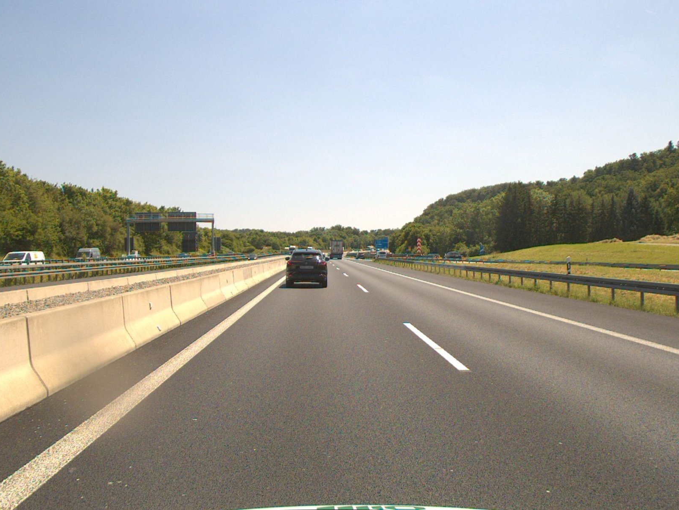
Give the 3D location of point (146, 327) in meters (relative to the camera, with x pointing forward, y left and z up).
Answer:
(11.51, 3.25, -1.17)

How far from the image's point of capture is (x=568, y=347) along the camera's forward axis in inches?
440

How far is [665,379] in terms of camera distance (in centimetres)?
835

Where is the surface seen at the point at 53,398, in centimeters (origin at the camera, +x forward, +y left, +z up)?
(699, 292, -140)

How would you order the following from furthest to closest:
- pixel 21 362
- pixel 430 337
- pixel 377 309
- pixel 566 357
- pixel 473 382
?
1. pixel 377 309
2. pixel 430 337
3. pixel 566 357
4. pixel 473 382
5. pixel 21 362

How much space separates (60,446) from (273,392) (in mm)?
2462

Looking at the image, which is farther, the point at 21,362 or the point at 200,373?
the point at 200,373

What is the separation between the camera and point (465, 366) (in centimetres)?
920

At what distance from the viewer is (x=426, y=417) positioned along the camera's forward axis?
639 centimetres

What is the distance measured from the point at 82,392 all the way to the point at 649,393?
243 inches

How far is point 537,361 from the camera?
9666mm

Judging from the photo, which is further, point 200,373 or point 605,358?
point 605,358

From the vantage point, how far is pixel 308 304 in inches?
774

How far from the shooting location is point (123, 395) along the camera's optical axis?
720 cm

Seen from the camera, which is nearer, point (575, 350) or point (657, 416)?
point (657, 416)

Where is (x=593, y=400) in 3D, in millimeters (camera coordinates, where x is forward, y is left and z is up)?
(7166, -2640, -1443)

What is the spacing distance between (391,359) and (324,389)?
229cm

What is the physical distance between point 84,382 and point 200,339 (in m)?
4.00

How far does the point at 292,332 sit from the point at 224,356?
9.98 feet

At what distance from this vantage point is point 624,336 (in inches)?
498

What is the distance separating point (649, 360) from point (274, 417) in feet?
20.5

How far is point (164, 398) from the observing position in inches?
277

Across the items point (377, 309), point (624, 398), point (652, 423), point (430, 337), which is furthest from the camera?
point (377, 309)
